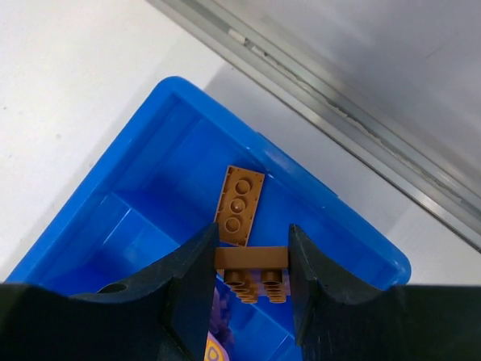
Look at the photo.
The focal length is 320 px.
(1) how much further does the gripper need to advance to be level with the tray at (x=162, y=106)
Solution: Approximately 8.7 cm
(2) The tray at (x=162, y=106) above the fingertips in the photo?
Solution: Yes
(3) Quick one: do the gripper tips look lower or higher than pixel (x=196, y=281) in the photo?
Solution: Higher
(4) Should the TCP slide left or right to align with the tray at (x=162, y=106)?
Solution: Left
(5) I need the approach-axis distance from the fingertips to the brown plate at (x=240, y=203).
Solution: Approximately 8.4 cm
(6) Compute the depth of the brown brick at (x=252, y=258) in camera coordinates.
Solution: Approximately 13.3 cm
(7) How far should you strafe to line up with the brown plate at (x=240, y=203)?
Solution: Left by 1.6 cm
